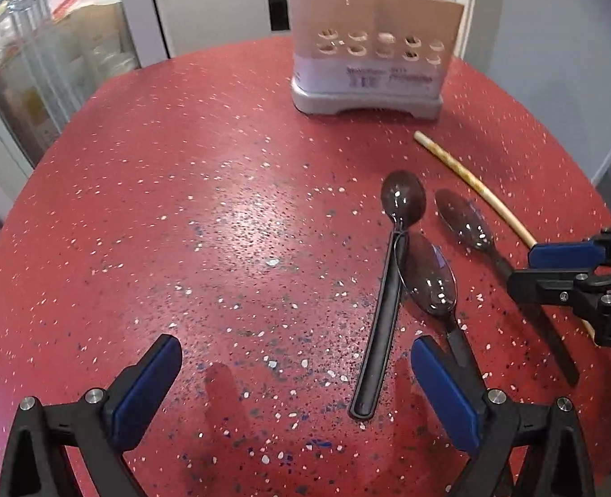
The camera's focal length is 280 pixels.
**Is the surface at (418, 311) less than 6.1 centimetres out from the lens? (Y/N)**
N

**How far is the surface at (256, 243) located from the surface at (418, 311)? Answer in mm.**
99

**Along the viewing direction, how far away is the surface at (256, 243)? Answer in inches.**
6.4

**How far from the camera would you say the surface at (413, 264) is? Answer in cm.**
14.0

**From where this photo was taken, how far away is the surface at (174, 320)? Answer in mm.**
136

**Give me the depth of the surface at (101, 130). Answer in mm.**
270

